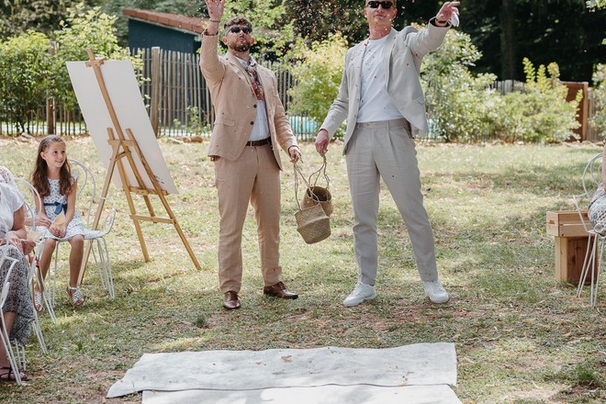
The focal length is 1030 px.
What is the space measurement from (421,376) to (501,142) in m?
14.8

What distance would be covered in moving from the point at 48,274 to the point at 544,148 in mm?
12902

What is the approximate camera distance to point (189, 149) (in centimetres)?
1589

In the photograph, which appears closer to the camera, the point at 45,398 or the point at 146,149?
the point at 45,398

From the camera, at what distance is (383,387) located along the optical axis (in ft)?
17.4

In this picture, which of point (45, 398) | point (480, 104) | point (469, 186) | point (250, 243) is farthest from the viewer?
point (480, 104)

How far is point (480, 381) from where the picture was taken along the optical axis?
537 cm

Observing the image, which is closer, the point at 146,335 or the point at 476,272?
the point at 146,335

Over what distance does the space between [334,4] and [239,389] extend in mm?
23989

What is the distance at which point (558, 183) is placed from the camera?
14.2 m

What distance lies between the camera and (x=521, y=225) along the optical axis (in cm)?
1082

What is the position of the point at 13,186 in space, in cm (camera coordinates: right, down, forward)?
(-177, -9, 628)

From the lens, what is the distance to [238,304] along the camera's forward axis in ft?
23.5

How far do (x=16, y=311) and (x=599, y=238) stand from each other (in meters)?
3.87

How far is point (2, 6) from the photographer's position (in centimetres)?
2814

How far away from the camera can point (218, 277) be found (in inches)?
302

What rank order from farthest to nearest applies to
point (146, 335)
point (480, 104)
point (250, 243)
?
point (480, 104), point (250, 243), point (146, 335)

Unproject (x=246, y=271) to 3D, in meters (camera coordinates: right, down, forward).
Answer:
(-0.47, 0.57, 8.53)

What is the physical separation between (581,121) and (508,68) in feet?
19.3

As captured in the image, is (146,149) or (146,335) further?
(146,149)

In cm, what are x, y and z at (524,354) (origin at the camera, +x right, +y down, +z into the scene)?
(126, 86, 588)

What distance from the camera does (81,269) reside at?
7.43 metres

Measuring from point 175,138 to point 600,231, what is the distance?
1158cm
